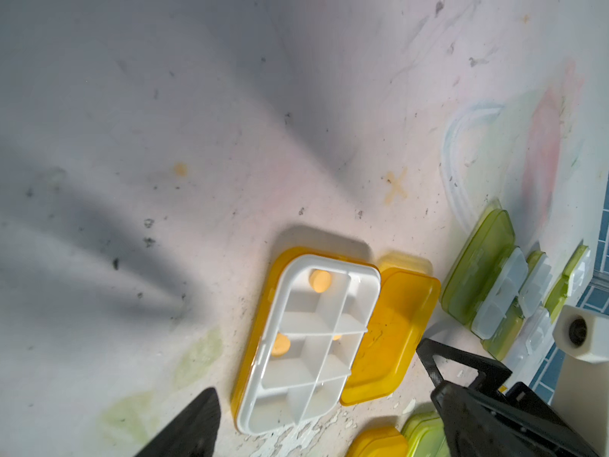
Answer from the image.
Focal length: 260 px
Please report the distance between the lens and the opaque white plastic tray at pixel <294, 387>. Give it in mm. 151mm, roughly.
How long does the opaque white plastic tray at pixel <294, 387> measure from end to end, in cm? close to 10.2cm
